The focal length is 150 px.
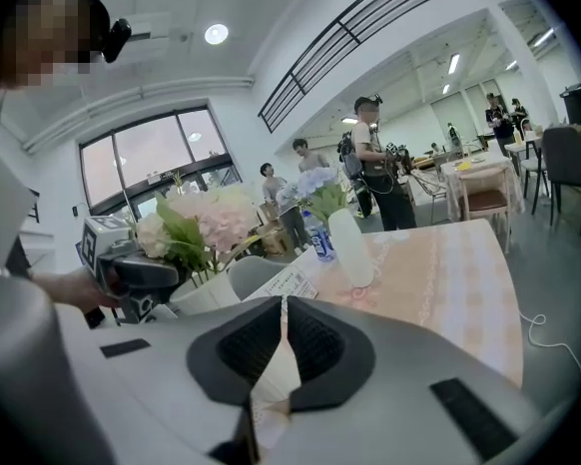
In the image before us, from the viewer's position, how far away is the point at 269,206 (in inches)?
129.56

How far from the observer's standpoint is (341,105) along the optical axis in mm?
2806

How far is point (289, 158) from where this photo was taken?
13.865ft

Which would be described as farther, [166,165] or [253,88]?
[253,88]

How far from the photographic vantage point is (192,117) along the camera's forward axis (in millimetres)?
2959

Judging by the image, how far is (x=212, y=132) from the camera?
3288mm

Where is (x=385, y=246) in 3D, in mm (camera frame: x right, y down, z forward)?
(322, 52, 466)

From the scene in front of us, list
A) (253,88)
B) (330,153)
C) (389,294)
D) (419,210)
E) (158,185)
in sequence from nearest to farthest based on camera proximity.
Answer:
(389,294), (419,210), (158,185), (253,88), (330,153)

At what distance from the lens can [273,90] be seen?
298.9 cm

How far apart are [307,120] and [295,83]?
984 mm

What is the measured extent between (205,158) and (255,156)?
4.250 ft

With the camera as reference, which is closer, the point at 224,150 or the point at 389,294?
the point at 389,294

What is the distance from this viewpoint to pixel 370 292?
32.9 cm

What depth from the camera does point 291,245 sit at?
3126 mm

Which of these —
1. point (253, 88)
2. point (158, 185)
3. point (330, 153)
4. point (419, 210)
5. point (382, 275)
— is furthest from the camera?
point (330, 153)

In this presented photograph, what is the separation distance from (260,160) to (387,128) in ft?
17.55

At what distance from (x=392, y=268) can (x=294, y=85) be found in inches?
160.79

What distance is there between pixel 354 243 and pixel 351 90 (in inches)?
132.79

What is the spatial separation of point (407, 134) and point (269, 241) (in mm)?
6442

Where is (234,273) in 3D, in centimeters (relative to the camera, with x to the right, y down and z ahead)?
(-35.4, 26.6, 90.6)

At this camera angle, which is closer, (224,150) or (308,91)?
(308,91)

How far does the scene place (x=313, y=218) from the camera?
532mm

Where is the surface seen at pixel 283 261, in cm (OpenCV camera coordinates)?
(-14.1, 56.7, 286.8)
